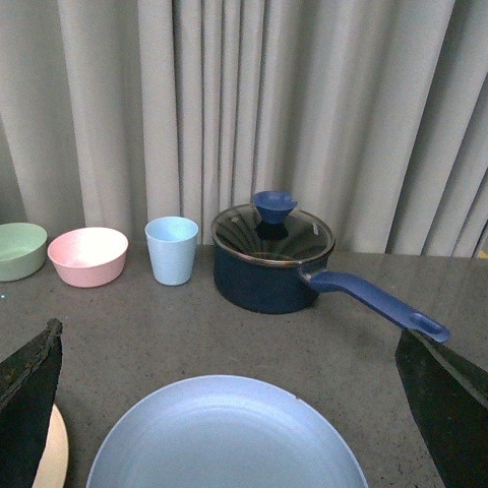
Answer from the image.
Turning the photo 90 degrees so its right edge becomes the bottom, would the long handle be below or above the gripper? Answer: below
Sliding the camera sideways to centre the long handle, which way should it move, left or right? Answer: right
